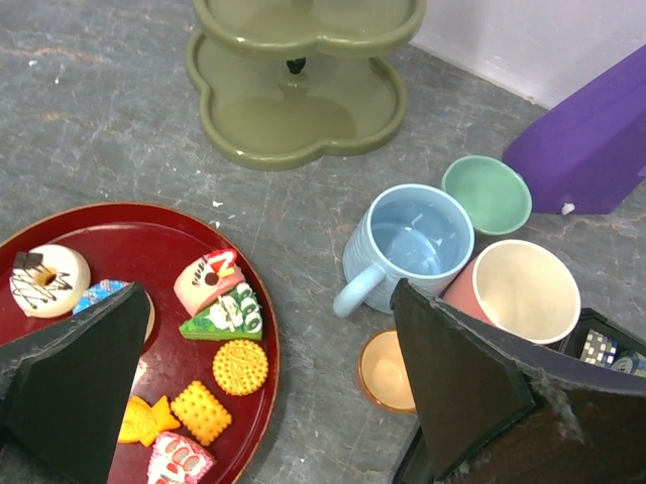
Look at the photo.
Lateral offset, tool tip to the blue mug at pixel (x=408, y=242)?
right: 13.6 cm
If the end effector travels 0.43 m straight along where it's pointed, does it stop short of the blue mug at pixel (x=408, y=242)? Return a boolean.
false
